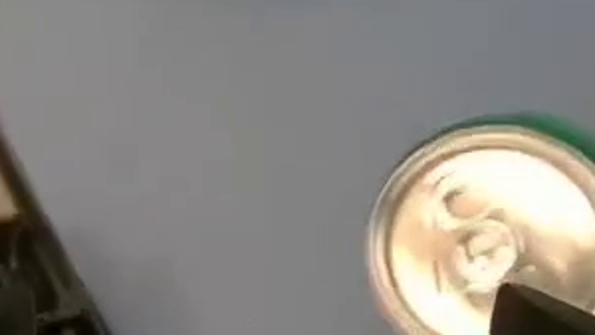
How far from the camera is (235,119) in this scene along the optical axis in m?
0.31

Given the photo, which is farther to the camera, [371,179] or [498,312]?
[371,179]

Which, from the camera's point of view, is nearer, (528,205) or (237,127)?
(528,205)

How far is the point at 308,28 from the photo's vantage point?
30.1cm

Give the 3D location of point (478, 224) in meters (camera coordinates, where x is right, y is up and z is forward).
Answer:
(0.037, -0.012, 0.140)

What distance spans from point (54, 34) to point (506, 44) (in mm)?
249

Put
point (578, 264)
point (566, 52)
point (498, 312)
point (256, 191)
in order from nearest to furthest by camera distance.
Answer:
1. point (498, 312)
2. point (578, 264)
3. point (566, 52)
4. point (256, 191)

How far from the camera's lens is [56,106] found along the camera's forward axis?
363 mm

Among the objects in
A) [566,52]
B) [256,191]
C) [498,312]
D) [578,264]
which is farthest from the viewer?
[256,191]

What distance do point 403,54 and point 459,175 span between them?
0.479 feet

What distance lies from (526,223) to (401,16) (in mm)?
165

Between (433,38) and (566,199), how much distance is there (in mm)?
154

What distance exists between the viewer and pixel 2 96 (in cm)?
38.3

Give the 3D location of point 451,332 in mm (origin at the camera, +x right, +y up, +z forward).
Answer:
(32, -35, 139)

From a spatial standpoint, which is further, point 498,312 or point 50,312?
point 50,312

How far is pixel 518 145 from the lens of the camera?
5.53 inches

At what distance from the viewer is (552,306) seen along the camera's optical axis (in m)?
0.10

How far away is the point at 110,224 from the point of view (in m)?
0.34

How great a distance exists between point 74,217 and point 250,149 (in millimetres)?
118

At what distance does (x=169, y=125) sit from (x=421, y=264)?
0.21m

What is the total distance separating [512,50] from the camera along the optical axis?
263mm

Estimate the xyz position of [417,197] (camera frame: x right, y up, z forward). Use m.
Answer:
(0.026, -0.007, 0.147)

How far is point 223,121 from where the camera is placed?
1.034ft
